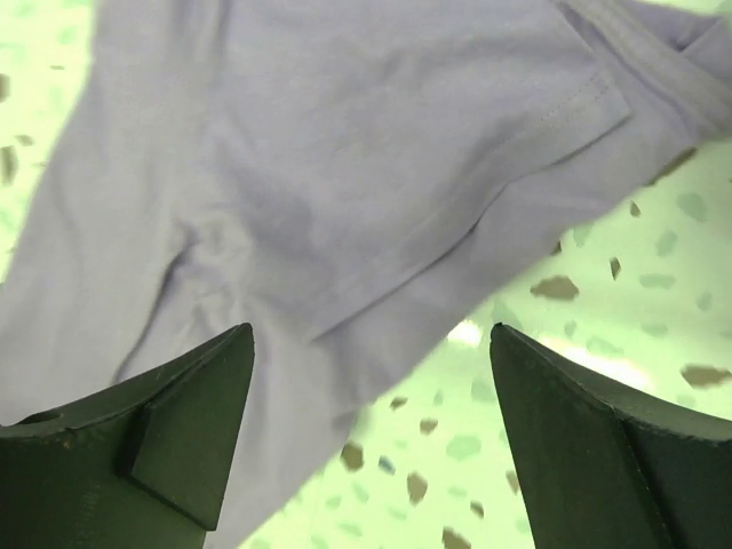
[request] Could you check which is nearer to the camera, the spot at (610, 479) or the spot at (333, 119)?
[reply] spot at (610, 479)
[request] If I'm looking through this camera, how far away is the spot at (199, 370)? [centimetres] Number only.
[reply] 10.3
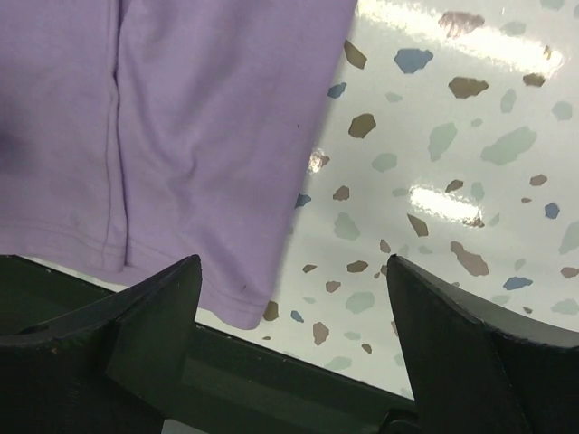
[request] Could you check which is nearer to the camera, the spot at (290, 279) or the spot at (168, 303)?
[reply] spot at (168, 303)
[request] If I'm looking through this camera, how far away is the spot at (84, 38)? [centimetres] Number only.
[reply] 21.1
